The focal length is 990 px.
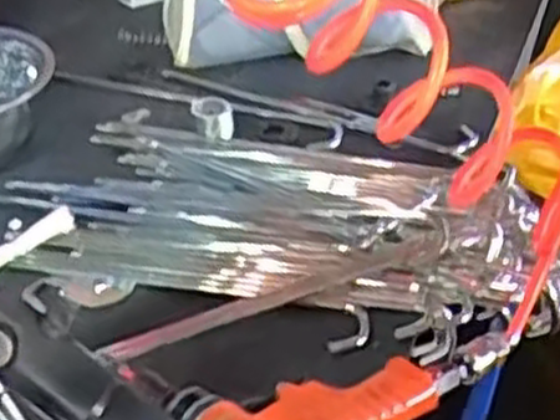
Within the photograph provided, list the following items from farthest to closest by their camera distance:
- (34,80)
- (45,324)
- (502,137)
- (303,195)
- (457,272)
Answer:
(34,80), (303,195), (457,272), (502,137), (45,324)

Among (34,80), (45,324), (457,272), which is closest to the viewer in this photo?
(45,324)

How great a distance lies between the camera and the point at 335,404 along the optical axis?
0.56 m

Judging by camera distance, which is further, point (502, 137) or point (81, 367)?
point (502, 137)

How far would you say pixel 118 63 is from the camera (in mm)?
1057

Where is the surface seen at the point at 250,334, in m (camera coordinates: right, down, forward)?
(-0.019, 0.082, 0.650)

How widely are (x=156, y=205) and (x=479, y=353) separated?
291 millimetres

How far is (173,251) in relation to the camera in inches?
28.73

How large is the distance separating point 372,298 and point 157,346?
150mm

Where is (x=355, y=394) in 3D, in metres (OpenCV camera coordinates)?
(0.043, 0.106, 0.565)

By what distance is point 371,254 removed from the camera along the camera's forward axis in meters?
0.71

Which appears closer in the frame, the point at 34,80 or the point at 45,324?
the point at 45,324

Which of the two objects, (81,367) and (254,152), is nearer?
(81,367)

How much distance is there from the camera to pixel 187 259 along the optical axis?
0.72 m

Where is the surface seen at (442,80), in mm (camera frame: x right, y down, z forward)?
(98, -78, 595)

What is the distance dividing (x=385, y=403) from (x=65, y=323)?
0.621 ft

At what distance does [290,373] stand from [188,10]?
46.5 centimetres

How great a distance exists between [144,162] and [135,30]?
0.888 feet

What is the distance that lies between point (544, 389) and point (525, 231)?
20.98 inches

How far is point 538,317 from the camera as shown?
0.69m

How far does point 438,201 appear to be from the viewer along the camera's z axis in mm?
742

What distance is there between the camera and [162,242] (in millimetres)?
740

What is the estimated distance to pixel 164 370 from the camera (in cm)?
61.9
